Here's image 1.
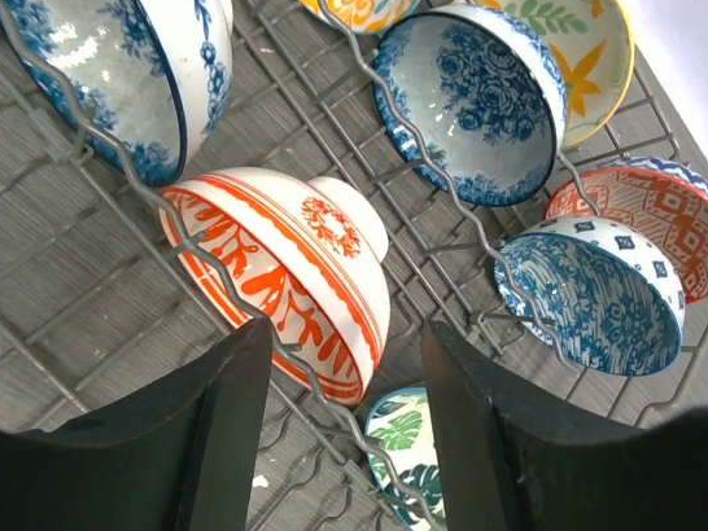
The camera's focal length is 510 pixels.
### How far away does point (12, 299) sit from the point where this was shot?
21.9cm, roughly.

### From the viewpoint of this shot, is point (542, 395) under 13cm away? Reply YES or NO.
YES

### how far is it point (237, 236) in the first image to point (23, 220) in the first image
My estimate is 9.4cm.

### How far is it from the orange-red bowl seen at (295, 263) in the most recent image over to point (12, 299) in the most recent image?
Somewhere around 14.4cm.

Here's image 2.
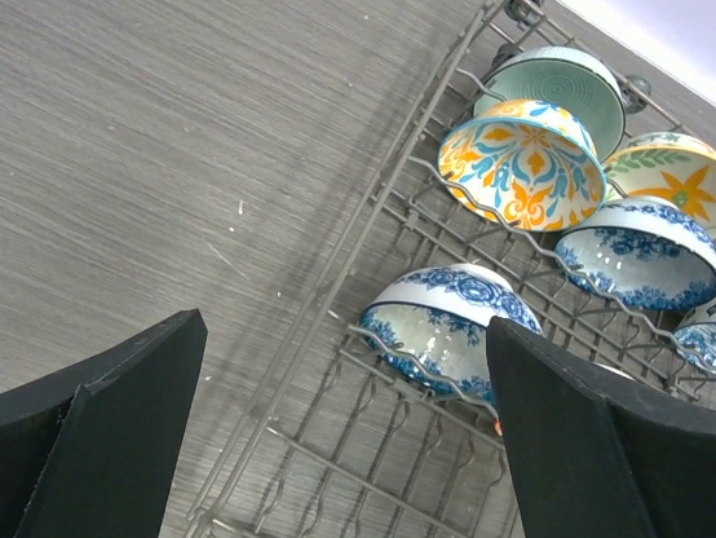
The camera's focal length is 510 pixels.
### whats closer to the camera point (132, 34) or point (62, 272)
It looks like point (62, 272) is nearer.

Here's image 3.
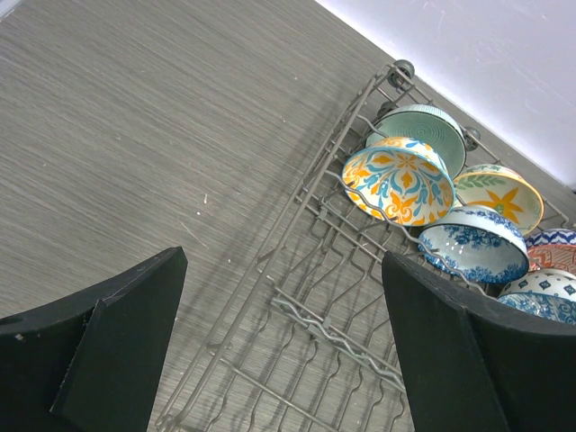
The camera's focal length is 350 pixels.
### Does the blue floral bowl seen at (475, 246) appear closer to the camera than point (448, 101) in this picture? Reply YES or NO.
YES

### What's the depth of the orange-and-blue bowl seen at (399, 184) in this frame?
Close to 42.2cm.

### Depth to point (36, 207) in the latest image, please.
The camera is 29.1cm from point (36, 207) in the latest image.

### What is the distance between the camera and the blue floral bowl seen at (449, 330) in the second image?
It's about 35.4cm away.

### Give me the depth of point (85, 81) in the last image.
It's 34.2cm away.

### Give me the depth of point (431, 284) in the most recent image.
Roughly 10.2cm.

